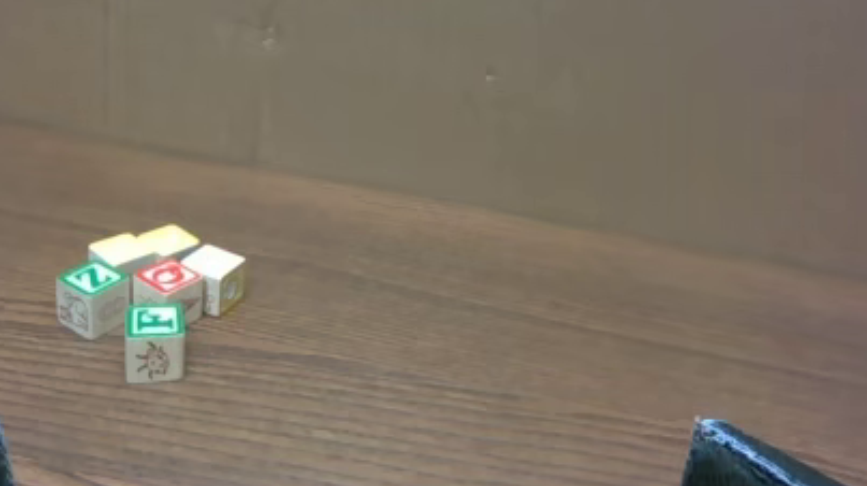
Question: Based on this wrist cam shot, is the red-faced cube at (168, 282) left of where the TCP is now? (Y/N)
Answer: Y.

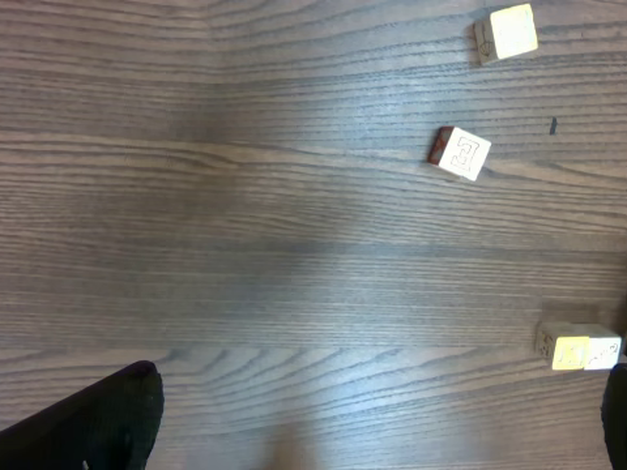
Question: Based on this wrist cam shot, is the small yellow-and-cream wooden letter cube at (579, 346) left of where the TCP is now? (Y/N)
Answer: N.

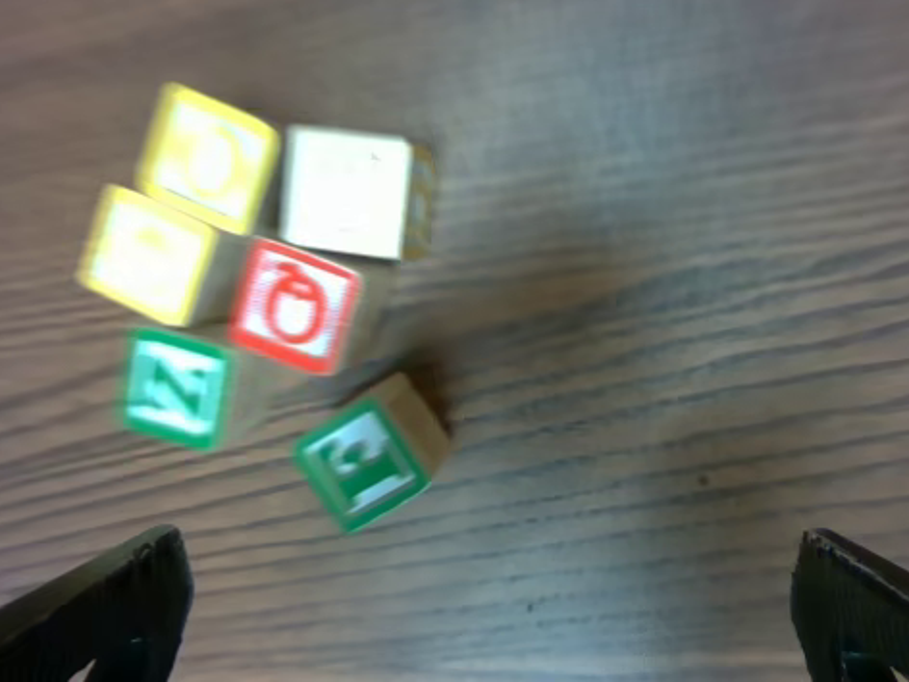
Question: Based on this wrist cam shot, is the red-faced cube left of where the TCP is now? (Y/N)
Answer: Y.

